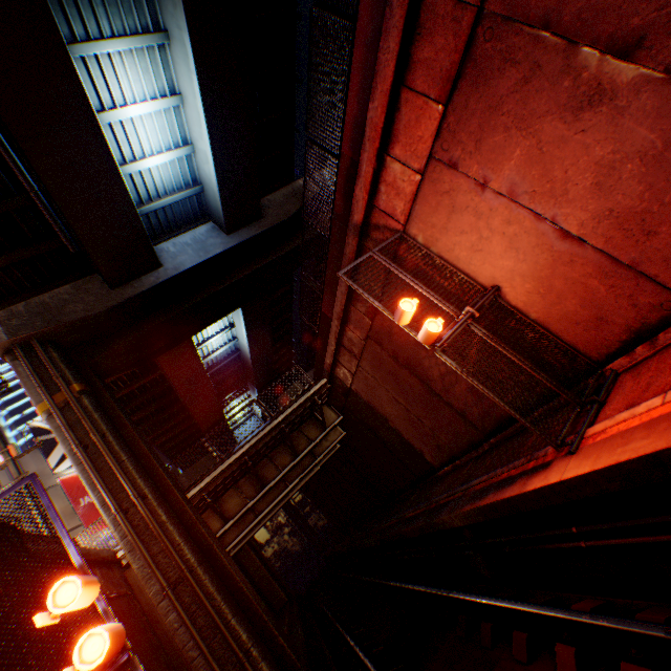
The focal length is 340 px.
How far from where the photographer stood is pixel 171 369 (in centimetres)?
1956

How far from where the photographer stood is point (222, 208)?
48.8ft

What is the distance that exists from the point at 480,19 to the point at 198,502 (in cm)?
1539

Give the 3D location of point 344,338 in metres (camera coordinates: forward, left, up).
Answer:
(12.36, -0.33, -0.10)

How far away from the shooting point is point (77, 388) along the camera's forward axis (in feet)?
38.2

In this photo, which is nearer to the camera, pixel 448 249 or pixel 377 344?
pixel 448 249

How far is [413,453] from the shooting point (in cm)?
1366

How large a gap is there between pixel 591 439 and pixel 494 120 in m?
4.99

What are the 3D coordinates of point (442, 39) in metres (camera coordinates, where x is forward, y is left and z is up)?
(5.07, -1.62, 4.47)

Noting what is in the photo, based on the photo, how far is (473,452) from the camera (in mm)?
10336

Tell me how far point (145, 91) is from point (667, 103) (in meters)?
13.9

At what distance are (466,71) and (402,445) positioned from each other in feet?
40.6

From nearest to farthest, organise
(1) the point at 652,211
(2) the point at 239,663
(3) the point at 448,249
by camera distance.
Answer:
(1) the point at 652,211 < (3) the point at 448,249 < (2) the point at 239,663

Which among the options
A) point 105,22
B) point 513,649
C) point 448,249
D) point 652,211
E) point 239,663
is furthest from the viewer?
point 105,22

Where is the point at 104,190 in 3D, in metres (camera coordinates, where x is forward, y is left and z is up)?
(11.01, 7.59, 4.76)

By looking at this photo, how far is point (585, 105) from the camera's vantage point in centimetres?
439

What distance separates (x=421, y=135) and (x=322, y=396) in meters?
12.0

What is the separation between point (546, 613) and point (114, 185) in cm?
1491

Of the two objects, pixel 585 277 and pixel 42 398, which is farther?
pixel 42 398

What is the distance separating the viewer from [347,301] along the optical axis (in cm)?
1081

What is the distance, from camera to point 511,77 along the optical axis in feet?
15.6

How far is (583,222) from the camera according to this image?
5.12 m

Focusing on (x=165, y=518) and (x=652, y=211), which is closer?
(x=652, y=211)
